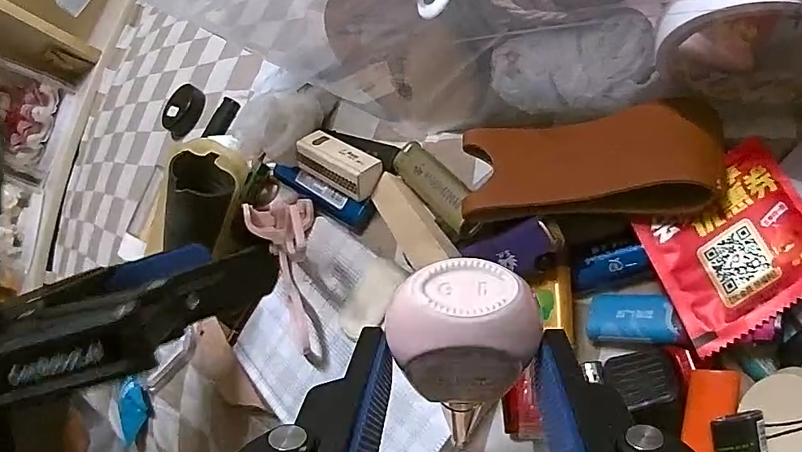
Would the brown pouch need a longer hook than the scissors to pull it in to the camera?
no
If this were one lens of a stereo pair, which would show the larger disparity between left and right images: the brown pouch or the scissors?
the brown pouch
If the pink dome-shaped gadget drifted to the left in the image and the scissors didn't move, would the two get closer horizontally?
yes
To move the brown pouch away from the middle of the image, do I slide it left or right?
right
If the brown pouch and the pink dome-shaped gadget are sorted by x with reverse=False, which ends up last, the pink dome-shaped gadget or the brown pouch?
the brown pouch
